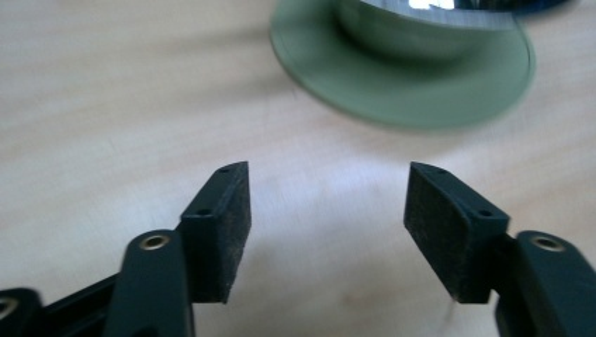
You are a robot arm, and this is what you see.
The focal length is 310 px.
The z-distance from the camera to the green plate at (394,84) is one hundred sixty millimetres.
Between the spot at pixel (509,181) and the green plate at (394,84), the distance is seventy-one millimetres.
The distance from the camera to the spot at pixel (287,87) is one hundred sixty-two millimetres.
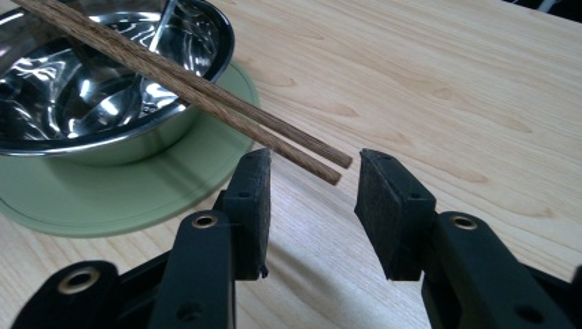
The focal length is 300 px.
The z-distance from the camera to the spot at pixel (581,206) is one hundred fifty-eight millimetres.
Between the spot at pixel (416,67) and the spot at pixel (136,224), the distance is two hundred sixteen millimetres.
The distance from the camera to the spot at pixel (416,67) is two hundred twenty-seven millimetres.
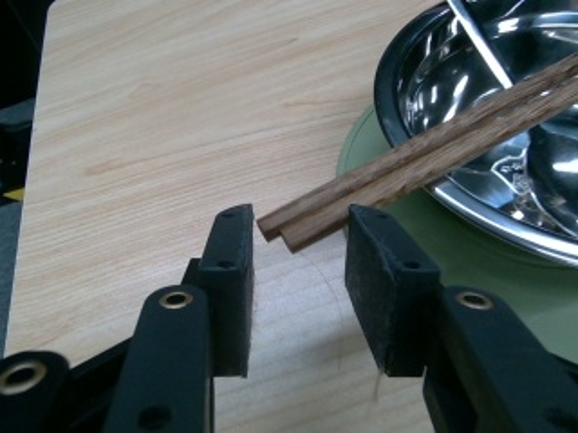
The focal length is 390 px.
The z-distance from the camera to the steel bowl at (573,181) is one hundred fifty millimetres.
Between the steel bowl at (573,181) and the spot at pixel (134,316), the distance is one hundred seventy-eight millimetres.
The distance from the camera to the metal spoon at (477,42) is one hundred sixty-one millimetres.
